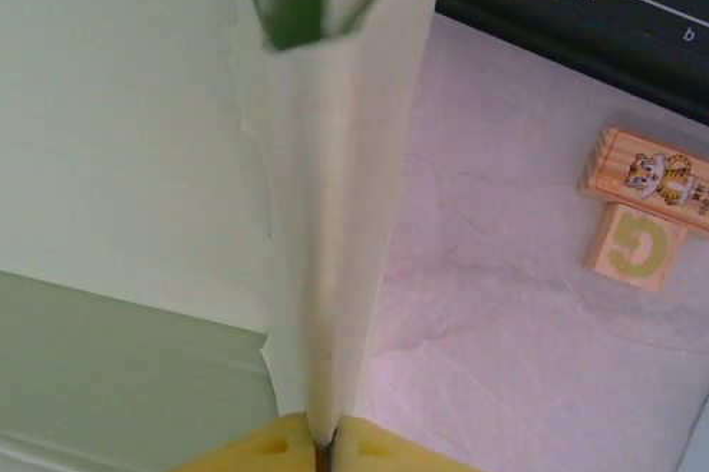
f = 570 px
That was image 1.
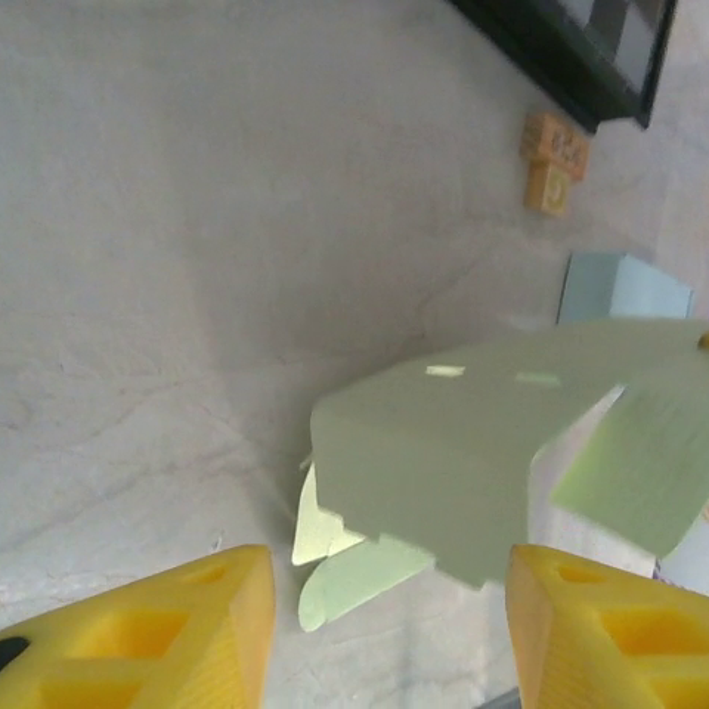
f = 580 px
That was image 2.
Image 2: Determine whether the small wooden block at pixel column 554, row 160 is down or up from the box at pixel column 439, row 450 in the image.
up
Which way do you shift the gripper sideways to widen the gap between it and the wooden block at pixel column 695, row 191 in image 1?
left
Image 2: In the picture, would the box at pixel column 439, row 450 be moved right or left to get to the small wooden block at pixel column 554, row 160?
right
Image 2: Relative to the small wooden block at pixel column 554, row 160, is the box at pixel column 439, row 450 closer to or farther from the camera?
closer
